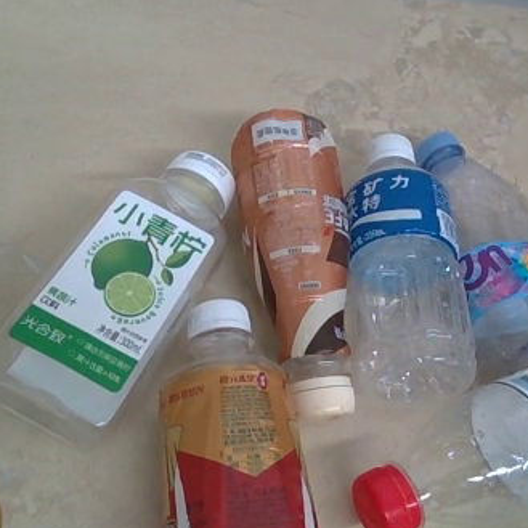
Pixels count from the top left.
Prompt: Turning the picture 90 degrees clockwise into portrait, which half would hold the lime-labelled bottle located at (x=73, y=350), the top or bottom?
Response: top

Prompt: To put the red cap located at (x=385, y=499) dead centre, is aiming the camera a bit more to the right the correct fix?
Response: yes

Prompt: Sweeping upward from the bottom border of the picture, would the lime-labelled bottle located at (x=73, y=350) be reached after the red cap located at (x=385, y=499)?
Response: yes

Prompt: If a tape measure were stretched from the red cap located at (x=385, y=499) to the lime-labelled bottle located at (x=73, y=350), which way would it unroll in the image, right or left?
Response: left

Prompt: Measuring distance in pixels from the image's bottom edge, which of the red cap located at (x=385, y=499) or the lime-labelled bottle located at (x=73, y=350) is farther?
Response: the lime-labelled bottle

